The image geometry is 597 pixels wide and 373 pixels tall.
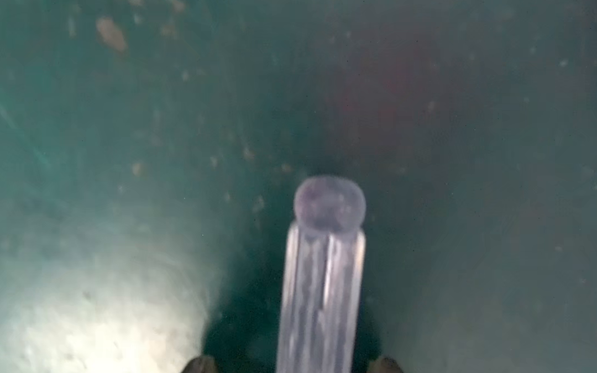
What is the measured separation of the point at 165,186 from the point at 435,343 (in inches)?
3.26

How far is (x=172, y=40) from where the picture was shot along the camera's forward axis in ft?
0.291

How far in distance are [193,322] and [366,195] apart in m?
0.056

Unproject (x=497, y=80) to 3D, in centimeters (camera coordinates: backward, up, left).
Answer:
(-9.6, 2.5, -5.0)

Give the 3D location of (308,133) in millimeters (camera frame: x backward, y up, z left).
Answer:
(-95, 13, -2)

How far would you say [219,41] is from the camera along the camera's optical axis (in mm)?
90

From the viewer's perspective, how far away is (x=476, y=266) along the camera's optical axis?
10.5cm

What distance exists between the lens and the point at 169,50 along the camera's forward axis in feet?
0.292

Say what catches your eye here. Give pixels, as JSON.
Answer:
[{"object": "screwdriver", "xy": [321, 315]}]

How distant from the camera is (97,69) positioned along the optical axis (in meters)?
0.088

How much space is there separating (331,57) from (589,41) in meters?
0.064

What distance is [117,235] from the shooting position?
9.4 centimetres

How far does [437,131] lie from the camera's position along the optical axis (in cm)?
9.8

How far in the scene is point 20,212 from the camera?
0.091m
